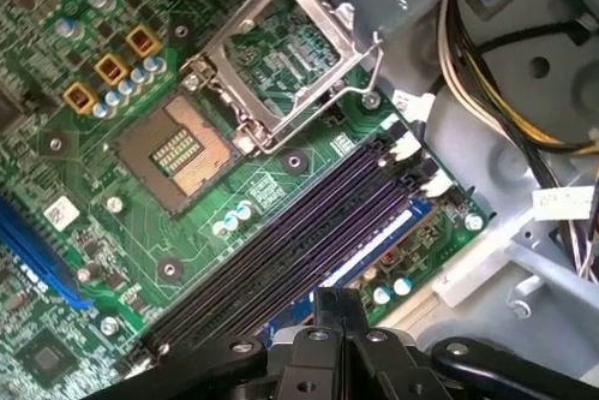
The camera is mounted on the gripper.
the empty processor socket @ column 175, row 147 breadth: 4.0 cm.
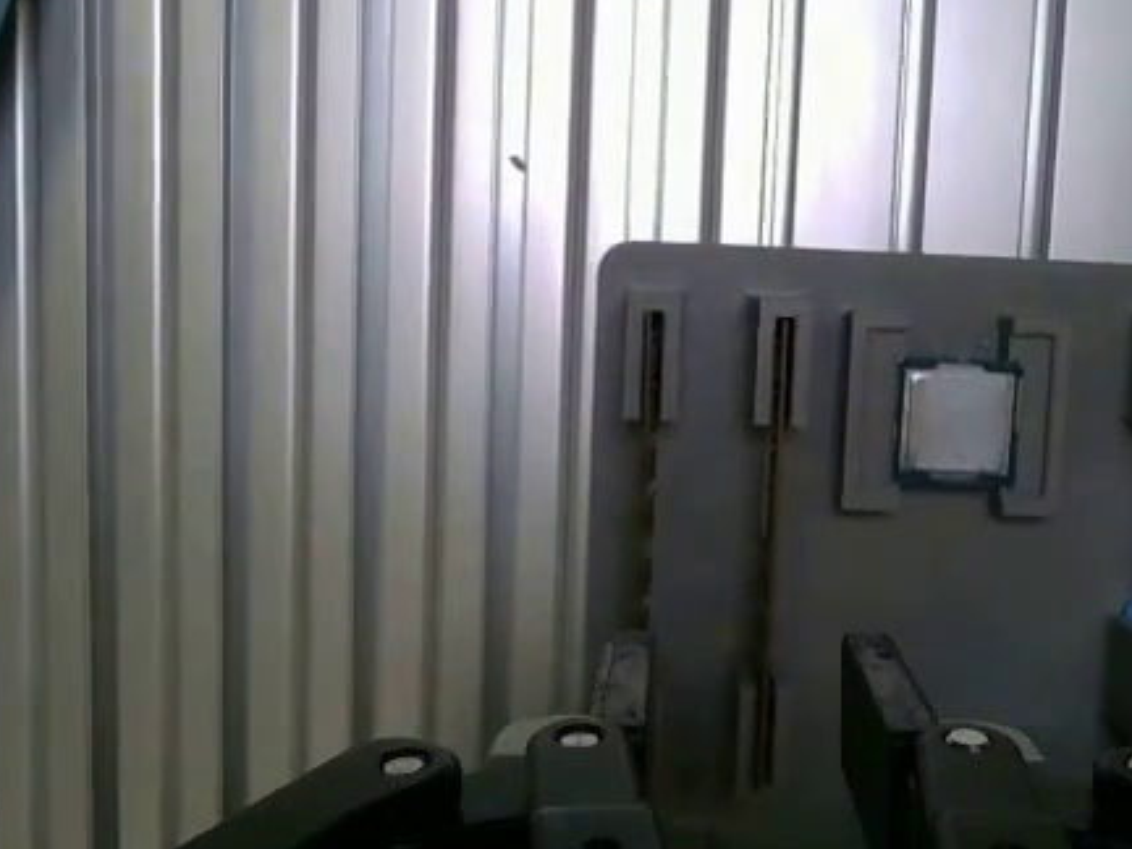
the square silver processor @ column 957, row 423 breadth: 3.3 cm.
